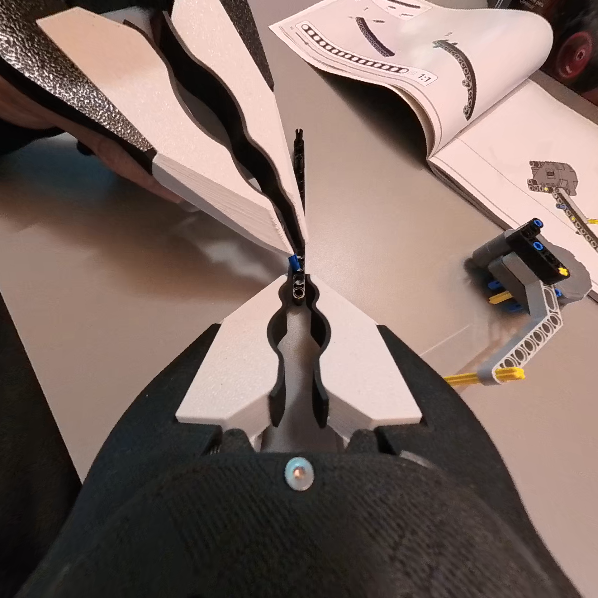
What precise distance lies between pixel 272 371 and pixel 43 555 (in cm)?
17.9

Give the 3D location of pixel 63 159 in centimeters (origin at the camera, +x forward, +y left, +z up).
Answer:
(17.3, 16.2, 9.6)

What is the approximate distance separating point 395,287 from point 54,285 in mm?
206

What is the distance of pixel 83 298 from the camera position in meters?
0.148

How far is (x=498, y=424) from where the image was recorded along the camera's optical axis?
0.449 feet

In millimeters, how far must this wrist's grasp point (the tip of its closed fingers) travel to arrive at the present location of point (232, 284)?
41

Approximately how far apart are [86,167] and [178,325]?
0.435 ft

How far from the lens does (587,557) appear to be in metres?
0.122

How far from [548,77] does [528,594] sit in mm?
340

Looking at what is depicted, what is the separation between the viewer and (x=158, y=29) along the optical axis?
0.320ft

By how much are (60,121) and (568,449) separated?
0.280 metres

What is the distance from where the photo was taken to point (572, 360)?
0.148 meters

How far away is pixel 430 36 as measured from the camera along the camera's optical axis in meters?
0.193

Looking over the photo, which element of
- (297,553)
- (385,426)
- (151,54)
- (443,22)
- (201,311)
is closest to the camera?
(297,553)

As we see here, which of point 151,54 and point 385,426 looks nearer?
point 385,426

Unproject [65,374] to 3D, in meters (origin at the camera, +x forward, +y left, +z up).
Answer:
(0.136, 0.126, -0.041)

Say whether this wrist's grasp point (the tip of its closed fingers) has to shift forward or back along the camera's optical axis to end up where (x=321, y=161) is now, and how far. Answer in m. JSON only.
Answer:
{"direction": "forward", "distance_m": 0.028}

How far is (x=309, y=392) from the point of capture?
0.454 feet

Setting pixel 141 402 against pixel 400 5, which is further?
pixel 400 5

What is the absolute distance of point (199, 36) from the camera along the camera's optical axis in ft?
0.300

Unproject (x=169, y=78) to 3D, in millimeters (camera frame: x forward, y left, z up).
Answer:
(86, 44, 76)

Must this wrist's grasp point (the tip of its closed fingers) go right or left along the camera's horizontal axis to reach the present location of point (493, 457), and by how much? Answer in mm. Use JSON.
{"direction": "right", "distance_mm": 43}

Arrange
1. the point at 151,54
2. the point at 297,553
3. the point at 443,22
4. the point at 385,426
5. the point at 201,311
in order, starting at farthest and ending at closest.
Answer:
the point at 443,22 > the point at 201,311 > the point at 151,54 > the point at 385,426 > the point at 297,553

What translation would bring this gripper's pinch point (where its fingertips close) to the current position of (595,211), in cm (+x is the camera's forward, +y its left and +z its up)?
(2.2, -20.7, 4.7)

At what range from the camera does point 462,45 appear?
0.175 metres

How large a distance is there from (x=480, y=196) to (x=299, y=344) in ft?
0.525
